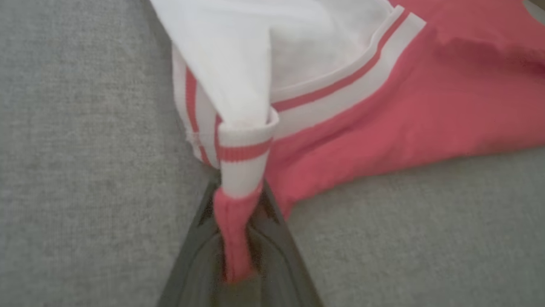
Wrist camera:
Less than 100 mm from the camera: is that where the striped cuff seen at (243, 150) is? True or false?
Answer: true
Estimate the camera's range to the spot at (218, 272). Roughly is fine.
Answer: 70 mm
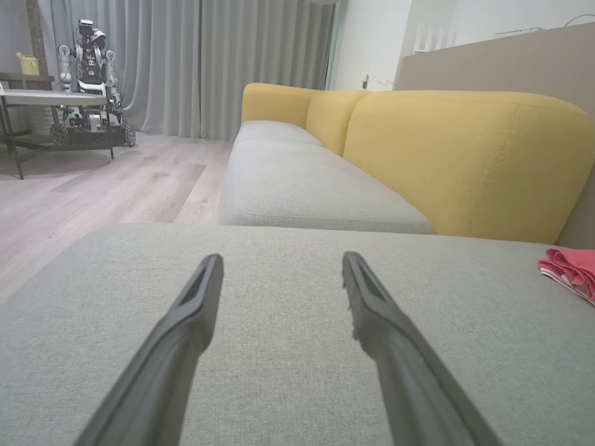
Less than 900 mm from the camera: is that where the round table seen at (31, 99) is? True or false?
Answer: false
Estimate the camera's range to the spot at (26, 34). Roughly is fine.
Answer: 2394 mm
